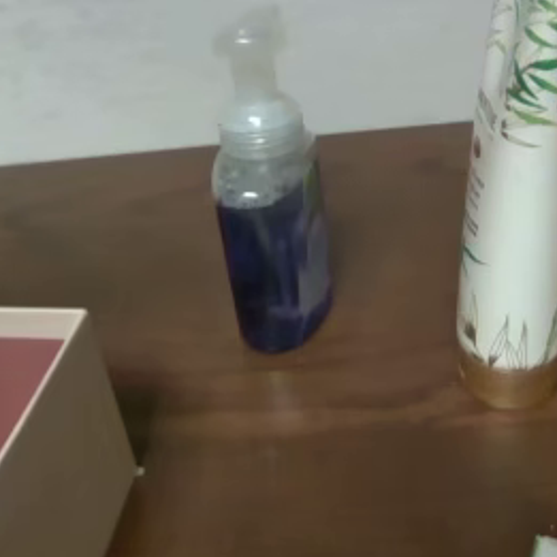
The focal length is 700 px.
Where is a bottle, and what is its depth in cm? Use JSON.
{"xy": [267, 182], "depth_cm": 32.6}
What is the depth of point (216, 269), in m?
0.446
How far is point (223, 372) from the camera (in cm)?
36.4
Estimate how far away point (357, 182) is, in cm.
52.8
